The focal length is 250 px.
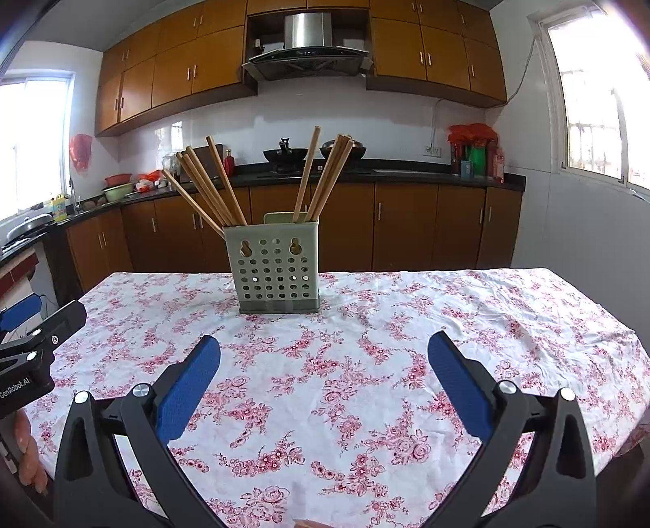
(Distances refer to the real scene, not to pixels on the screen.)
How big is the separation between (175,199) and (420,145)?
6.284ft

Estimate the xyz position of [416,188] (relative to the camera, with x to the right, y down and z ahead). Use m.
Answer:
(0.559, -0.462, 1.415)

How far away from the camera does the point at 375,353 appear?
0.965 feet

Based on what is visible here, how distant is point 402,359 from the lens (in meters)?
0.28

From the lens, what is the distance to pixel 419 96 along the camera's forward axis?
1.64 meters

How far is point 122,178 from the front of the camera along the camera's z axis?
1665 millimetres

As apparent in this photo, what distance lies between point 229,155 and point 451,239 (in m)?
1.80

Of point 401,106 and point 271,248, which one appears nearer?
point 271,248

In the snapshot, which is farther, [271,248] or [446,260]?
[446,260]

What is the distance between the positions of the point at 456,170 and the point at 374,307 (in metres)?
1.88

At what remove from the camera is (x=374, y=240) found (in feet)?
5.08

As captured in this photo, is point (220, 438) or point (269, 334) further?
point (269, 334)

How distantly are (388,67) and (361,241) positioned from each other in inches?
48.94

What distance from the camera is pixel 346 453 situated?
172 millimetres

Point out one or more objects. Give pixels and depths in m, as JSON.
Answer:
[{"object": "table", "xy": [527, 325], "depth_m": 0.303}]

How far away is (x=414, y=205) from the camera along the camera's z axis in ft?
4.77

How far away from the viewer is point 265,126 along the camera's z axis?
5.853ft

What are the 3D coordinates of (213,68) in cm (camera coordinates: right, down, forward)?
(-79.8, -140.7, 125.6)
